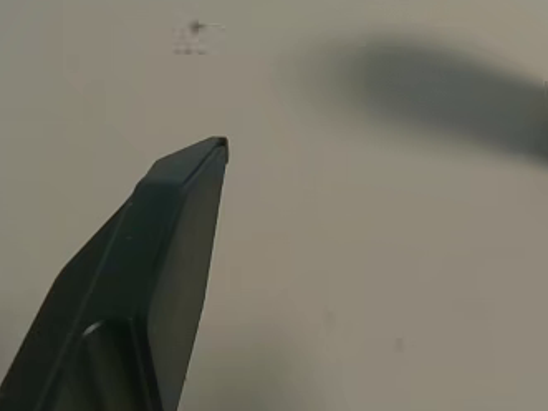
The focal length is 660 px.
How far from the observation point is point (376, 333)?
0.22m

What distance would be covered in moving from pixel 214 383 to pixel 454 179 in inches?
5.26

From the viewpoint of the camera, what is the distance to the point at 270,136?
0.30m

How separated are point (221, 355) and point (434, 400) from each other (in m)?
0.07

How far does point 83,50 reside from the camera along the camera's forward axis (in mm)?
349

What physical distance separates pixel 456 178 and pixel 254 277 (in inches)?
3.96

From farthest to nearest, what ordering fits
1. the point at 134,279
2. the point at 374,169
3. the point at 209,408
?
the point at 374,169 > the point at 209,408 > the point at 134,279

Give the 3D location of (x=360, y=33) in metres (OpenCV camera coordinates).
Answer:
(0.050, -0.100, 0.370)

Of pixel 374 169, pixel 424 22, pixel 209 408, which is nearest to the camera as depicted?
pixel 209 408

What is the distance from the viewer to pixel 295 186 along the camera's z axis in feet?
0.90

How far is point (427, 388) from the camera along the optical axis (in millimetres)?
203

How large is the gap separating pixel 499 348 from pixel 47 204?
6.90 inches

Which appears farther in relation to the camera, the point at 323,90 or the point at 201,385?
the point at 323,90

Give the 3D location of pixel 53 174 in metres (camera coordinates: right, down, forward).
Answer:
(-0.088, -0.013, 0.279)

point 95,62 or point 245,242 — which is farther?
point 95,62

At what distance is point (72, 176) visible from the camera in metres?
0.28

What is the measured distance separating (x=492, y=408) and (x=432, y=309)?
0.130 ft

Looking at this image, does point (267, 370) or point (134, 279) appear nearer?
point (134, 279)

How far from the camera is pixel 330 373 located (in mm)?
208

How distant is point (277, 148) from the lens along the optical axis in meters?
0.29

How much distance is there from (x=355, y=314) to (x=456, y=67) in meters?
0.18

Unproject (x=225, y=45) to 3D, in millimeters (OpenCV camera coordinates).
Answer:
(-26, -87, 357)

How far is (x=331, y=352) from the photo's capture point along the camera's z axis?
0.702 feet
